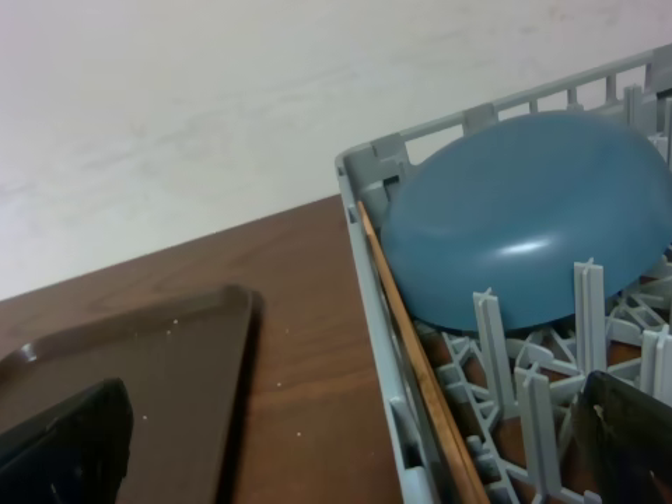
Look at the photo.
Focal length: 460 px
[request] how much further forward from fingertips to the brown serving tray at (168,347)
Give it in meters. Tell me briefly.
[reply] Something like 0.280 metres.
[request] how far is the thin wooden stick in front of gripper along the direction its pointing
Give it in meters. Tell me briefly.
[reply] Approximately 0.053 metres.
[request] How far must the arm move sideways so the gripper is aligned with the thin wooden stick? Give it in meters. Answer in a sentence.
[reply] My estimate is 0.047 metres to the right.
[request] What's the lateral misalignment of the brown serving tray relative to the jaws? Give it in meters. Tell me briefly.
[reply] Something like 0.170 metres to the left.
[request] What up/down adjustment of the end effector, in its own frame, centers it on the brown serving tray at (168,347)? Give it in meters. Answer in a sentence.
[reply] You'd move 0.192 metres down.
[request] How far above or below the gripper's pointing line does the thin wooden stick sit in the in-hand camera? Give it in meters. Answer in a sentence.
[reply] Moving 0.084 metres down aligns it.
